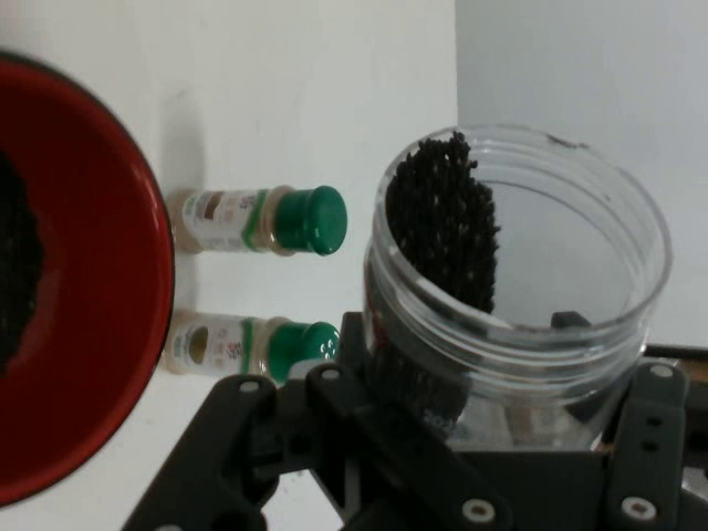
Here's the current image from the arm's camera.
### If I'm looking through this camera, how far away is the spot at pixel x=680, y=295, in m?
0.954 m

### Let me know the depth of the spot at pixel x=122, y=507. Give it in m.
0.361 m

### So how far away from us is the spot at pixel x=49, y=60 in this picture, in m?
0.316 m

### Please report the distance between the lens and the spot at pixel x=122, y=438. Give it in m.
0.360 m

### How far would I have to move to get from the spot at pixel x=122, y=438 to the spot at pixel x=122, y=507 in a straight line, in m?
0.037 m

### How much distance separates the camera from the spot at pixel x=117, y=490, in m?
0.358 m

